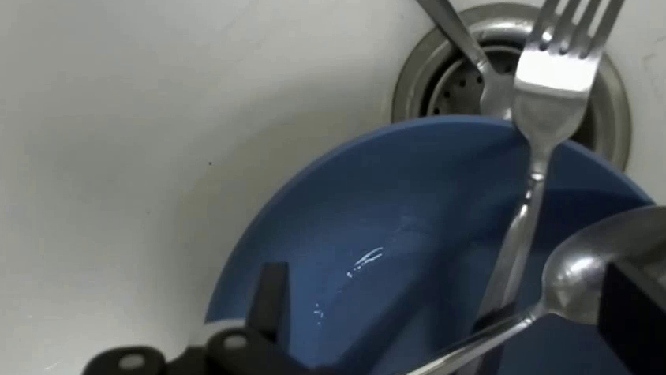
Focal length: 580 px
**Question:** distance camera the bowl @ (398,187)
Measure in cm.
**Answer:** about 21.8 cm

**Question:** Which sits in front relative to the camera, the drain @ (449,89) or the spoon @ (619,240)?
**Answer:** the spoon

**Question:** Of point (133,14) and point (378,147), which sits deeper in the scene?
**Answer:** point (133,14)

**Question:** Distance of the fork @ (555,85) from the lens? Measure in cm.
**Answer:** about 18.2 cm

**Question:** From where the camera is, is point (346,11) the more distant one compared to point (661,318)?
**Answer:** yes

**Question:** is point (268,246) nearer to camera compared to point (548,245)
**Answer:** yes

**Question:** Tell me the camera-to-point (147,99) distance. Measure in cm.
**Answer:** about 24.6 cm

